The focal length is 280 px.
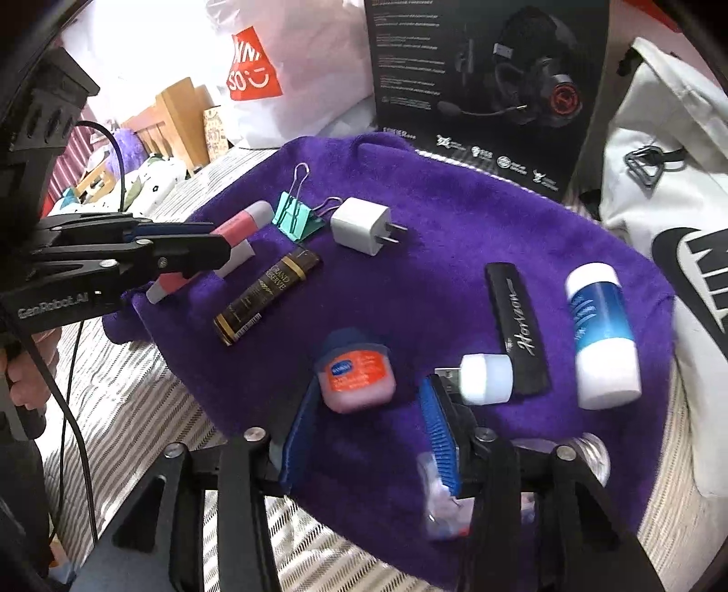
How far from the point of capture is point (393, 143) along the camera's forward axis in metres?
0.203

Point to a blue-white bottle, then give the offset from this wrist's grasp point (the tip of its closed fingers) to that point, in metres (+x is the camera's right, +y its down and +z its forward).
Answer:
(601, 332), offset (0.109, -0.026, -0.030)

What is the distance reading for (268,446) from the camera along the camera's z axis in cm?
7.2

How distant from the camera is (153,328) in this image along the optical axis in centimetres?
13.0

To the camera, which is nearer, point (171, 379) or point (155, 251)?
point (155, 251)

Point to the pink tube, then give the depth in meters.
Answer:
(237, 227), 0.136 meters

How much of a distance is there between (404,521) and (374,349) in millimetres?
80

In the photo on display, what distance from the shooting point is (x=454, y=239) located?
0.174 metres

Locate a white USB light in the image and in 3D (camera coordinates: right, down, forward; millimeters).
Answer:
(487, 378), at (48, 28, 106)

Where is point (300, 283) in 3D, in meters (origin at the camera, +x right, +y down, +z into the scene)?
(-0.043, -0.016, 0.170)

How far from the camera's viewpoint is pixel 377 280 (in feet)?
0.539

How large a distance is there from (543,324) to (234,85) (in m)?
0.349

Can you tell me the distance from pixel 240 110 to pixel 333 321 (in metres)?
0.278

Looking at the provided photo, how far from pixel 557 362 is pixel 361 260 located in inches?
5.13

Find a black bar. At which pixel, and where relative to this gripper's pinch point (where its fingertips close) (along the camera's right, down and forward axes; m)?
(519,323), offset (0.075, -0.029, -0.001)

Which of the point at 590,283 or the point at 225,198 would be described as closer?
the point at 590,283

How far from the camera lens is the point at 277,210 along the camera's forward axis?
199mm

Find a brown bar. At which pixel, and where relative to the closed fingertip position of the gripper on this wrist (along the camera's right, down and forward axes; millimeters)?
[269,291], offset (-60, -47, 28)

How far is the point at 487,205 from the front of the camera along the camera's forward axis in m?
0.169

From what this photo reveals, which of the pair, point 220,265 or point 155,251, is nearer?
point 155,251

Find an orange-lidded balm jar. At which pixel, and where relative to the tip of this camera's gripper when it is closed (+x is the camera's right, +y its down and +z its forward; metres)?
[357,378], offset (-0.006, -0.008, -0.014)

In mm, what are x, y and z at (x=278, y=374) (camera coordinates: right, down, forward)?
(-48, 34, 141)

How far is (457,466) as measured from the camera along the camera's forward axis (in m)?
0.066
